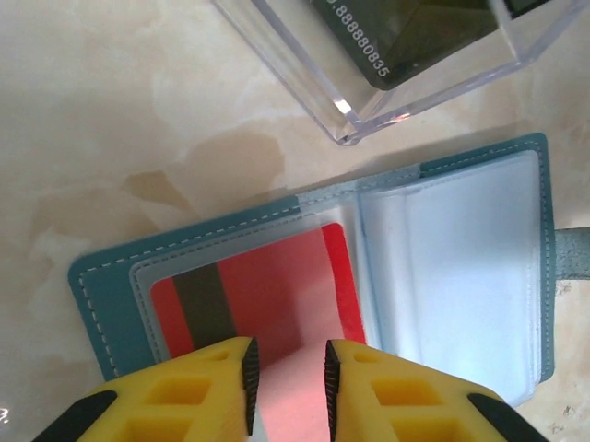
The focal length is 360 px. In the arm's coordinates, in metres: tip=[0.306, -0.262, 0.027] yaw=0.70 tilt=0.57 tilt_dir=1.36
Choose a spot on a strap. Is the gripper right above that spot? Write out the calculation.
Strap: at (572, 253)
Spot straight below the gripper: (276, 341)
Gap right in the picture: about 0.123 m
Gap up in the picture: about 0.017 m
Picture right, in the arm's axes = (cos(yaw), sin(yaw)) = (cos(0.70), sin(0.70)) = (0.765, 0.644)
Picture up, in the arm's axes = (-sin(yaw), cos(yaw)) = (-0.644, 0.765)
Move = gap right * picture right + gap up * picture up = 0.123 * (0.765, 0.644) + 0.017 * (-0.644, 0.765) = (0.083, 0.092) m
Target = tip + move = (0.306, -0.262) + (0.083, 0.092) = (0.389, -0.170) m
Distance to move = sqrt(0.083^2 + 0.092^2) = 0.124 m
Lined up (within 0.02 m)? 0.124 >= 0.02, so no
